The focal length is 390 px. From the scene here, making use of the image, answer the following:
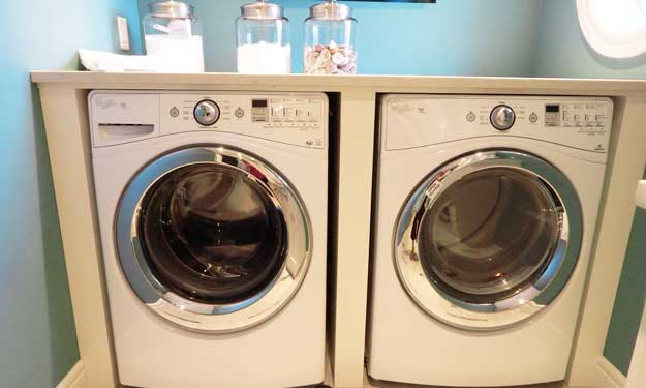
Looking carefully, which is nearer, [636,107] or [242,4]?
[636,107]

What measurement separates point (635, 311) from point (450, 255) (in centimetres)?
55

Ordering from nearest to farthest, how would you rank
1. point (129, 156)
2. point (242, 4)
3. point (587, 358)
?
1. point (129, 156)
2. point (587, 358)
3. point (242, 4)

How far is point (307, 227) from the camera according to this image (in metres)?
1.00

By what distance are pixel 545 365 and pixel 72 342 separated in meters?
1.35

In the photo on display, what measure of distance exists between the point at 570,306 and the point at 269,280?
0.84m

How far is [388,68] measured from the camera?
1.70m

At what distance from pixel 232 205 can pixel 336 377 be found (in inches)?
23.0

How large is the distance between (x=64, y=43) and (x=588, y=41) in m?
1.66

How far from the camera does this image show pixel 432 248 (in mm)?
1108

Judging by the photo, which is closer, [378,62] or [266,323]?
[266,323]

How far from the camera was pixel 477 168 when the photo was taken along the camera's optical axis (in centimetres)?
97

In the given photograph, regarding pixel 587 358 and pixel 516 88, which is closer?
pixel 516 88

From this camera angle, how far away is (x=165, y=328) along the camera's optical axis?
1.06 m

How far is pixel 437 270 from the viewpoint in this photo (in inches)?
43.2

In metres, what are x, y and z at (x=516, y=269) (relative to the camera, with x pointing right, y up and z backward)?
(0.55, -0.21, -1.11)

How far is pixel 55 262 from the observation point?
1.03 meters

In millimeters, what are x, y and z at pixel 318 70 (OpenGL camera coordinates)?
(-15, 436, -1388)

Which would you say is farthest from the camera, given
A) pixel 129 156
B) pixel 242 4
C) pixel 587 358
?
pixel 242 4

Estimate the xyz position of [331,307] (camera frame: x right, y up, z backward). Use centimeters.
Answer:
(3, -36, -124)

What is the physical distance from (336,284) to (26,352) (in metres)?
0.78

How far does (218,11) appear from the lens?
1624 mm

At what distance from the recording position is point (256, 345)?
1.08m
